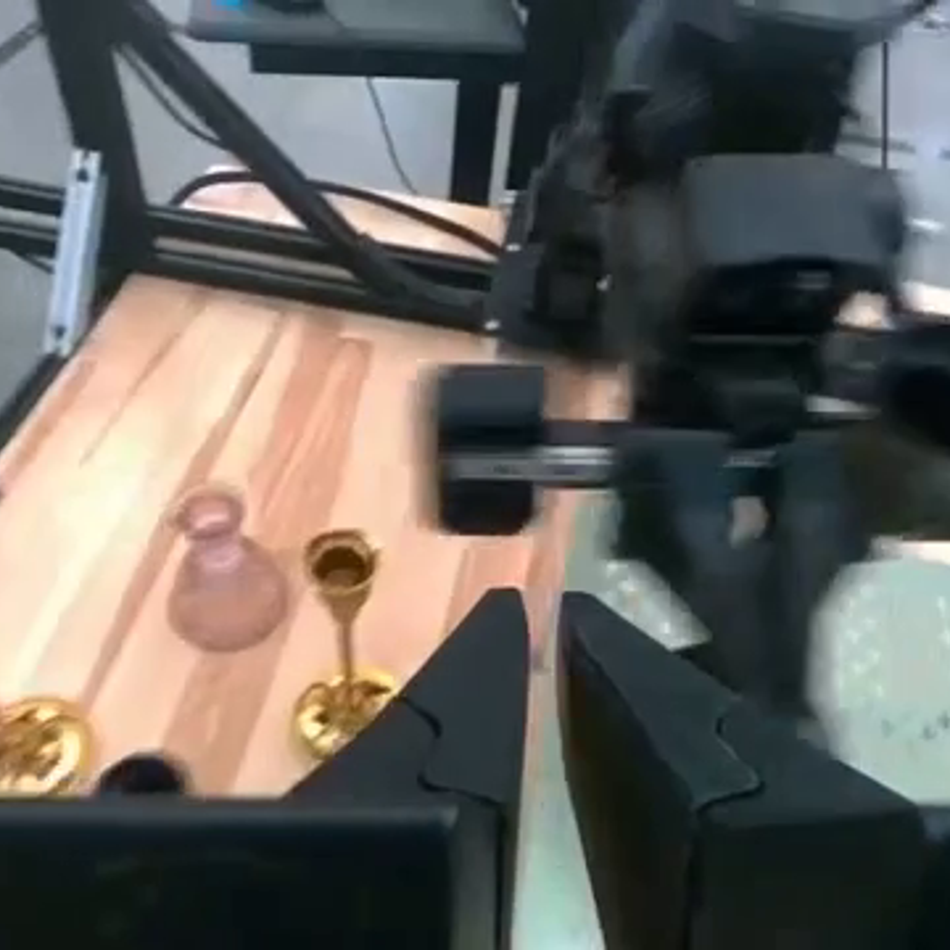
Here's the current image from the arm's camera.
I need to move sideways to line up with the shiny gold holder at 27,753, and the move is 23 centimetres to the left.
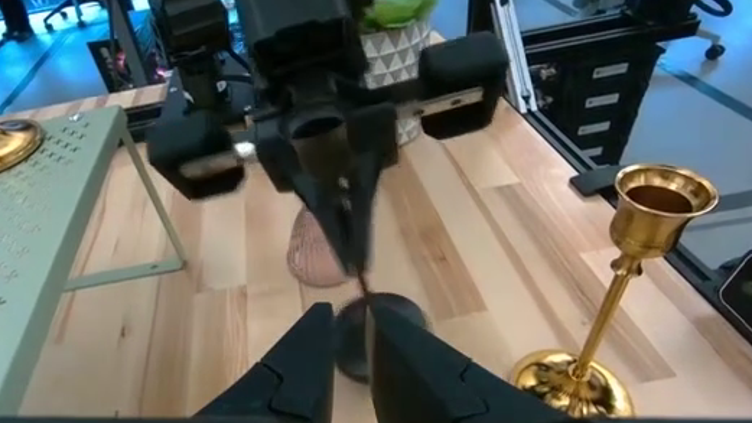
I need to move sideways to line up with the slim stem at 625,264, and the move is 13 centimetres to the right.
